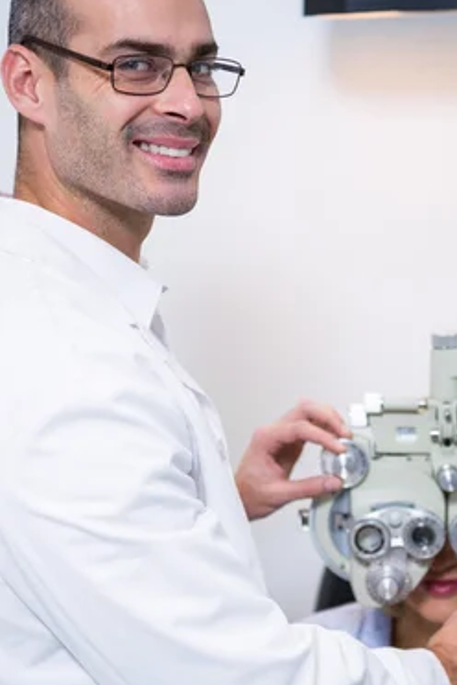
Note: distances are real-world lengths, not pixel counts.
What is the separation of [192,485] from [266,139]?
942 millimetres

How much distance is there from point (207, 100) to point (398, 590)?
54cm

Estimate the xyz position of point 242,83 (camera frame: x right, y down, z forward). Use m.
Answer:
(0.02, -0.39, 2.04)

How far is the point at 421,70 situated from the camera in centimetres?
200

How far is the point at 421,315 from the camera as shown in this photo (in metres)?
2.03

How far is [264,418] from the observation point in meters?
2.09

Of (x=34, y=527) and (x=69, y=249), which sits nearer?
(x=34, y=527)

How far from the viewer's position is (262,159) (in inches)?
80.8

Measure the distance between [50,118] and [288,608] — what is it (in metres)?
1.03

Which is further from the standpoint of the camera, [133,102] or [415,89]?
[415,89]

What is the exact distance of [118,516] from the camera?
44.2 inches

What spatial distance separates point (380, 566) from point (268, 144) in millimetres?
859

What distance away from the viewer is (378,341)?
6.72ft

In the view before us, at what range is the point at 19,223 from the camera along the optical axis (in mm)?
1330

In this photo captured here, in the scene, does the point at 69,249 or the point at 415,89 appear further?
the point at 415,89

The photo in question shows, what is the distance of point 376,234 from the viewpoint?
2.03 meters

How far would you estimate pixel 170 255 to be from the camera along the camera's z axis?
6.86ft

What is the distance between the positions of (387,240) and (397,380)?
212 mm

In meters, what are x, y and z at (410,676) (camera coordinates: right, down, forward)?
(0.17, 0.32, 1.26)

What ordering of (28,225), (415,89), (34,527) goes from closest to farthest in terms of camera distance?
(34,527) < (28,225) < (415,89)

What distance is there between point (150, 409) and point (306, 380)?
2.94 ft

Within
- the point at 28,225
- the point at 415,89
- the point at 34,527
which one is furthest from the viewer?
the point at 415,89

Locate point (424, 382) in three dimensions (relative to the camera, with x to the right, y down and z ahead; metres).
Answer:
(0.30, 0.06, 2.03)
